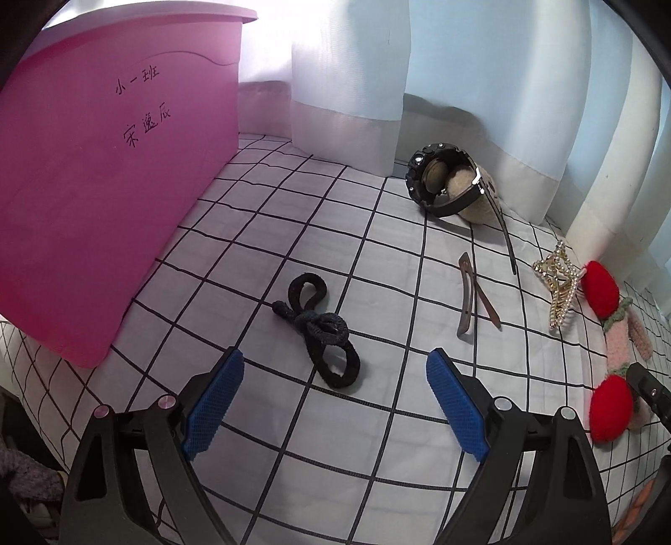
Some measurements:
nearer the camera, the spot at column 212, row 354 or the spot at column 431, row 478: The spot at column 431, row 478.
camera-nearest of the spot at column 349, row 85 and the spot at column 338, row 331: The spot at column 338, row 331.
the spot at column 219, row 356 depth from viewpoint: 13.3 centimeters.
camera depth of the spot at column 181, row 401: 6.7 centimeters.
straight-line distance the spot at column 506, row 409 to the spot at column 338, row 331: 8.2 centimeters.
